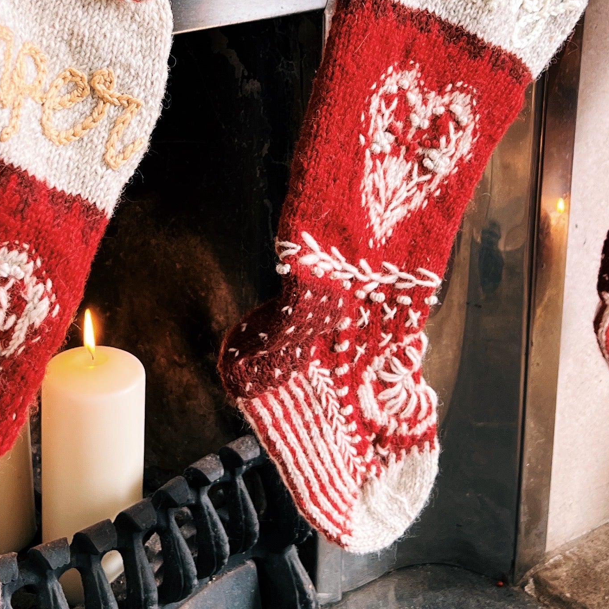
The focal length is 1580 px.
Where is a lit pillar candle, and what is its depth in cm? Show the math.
Location: (89, 436)
Endpoints: (80, 531), (91, 314)
Size in the image = sqrt((91 - 80)^2 + (531 - 314)^2) = 217 px
True size: about 16.2 cm
Depth = focal length * true size / size in the image = 1580 * 16.2 / 217 = 118.0 cm
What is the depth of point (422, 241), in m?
1.02
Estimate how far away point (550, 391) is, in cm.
134.5
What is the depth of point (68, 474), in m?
1.18
